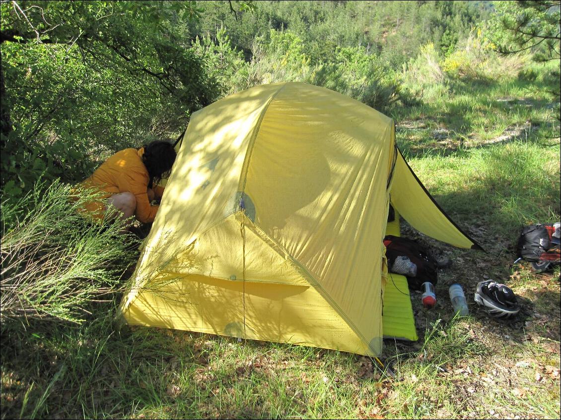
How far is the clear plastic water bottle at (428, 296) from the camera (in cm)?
309.6
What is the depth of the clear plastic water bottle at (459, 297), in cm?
309.4
